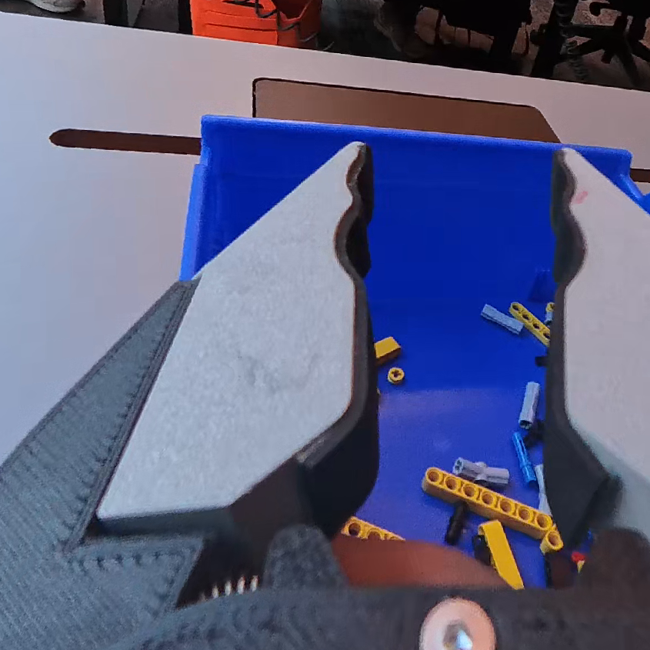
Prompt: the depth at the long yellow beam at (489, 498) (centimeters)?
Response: Approximately 27 cm.

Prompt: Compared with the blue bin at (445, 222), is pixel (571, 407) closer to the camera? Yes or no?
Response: yes

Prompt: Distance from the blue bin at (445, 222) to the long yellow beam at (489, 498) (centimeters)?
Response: Roughly 13 cm.

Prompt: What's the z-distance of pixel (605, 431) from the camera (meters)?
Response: Its depth is about 0.07 m.

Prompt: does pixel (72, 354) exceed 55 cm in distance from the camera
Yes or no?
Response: no

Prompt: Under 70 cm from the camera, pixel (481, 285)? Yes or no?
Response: yes

